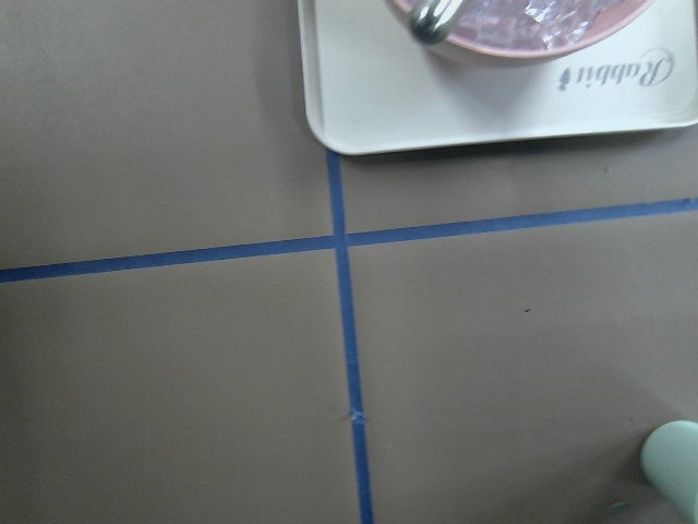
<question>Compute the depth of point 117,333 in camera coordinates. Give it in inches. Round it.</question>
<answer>The z-distance from the camera to point 117,333 is 15 inches.</answer>
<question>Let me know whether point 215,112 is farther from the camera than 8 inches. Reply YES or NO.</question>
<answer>YES</answer>
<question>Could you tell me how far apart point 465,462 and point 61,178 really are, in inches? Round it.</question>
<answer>As the crow flies, point 465,462 to point 61,178 is 15 inches.</answer>
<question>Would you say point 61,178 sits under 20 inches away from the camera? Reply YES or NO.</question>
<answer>YES</answer>
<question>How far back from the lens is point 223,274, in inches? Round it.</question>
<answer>In this image, the depth of point 223,274 is roughly 15 inches.</answer>
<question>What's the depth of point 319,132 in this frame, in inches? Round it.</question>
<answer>The distance from the camera to point 319,132 is 15 inches.</answer>
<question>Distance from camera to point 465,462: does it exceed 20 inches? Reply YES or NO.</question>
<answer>NO</answer>
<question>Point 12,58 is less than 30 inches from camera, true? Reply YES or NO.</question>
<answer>YES</answer>
